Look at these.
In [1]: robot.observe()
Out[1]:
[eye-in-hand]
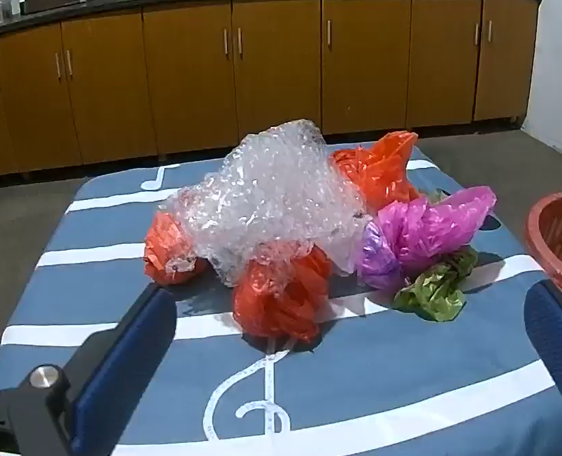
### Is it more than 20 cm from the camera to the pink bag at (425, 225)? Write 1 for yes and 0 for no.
1

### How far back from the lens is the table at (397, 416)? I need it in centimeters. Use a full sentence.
The range from the camera to the table at (397, 416) is 26.5 cm.

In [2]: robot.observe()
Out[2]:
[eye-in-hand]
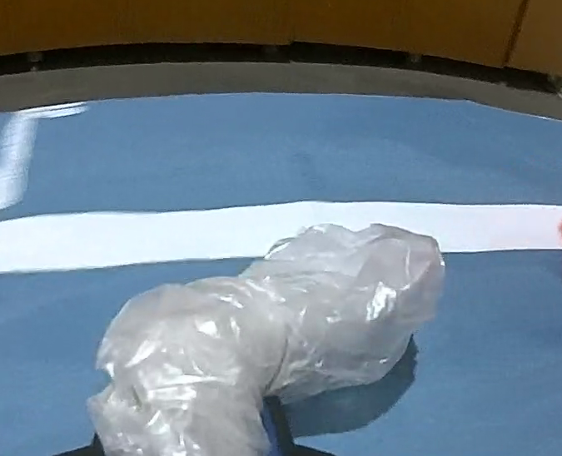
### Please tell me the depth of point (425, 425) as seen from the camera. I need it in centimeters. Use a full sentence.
Point (425, 425) appears at a camera distance of 14.5 cm.

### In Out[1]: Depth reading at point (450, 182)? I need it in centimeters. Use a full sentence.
The estimated depth of point (450, 182) from the camera is 54.9 cm.

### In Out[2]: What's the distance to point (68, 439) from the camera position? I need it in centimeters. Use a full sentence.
Along the camera's viewing axis, point (68, 439) is 12.2 cm out.

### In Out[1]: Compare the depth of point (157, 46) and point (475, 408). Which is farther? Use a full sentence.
Out of point (157, 46) and point (475, 408), the one further from the camera is point (157, 46).

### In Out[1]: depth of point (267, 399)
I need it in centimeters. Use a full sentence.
The estimated depth of point (267, 399) from the camera is 29.0 cm.

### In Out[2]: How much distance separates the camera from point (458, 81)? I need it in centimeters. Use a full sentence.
Point (458, 81) sits 164.0 cm from the camera.

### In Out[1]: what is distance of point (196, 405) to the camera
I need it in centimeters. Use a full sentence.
Point (196, 405) sits 28.8 cm from the camera.

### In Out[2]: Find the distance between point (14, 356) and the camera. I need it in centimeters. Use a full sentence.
Relative to the camera, point (14, 356) sits at a depth of 13.7 cm.

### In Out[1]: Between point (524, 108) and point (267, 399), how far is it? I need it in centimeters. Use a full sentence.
Measured point to point, point (267, 399) and point (524, 108) are 222.5 cm apart.

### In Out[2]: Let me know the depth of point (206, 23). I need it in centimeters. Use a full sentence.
The distance from the camera to point (206, 23) comes out to 134.6 cm.

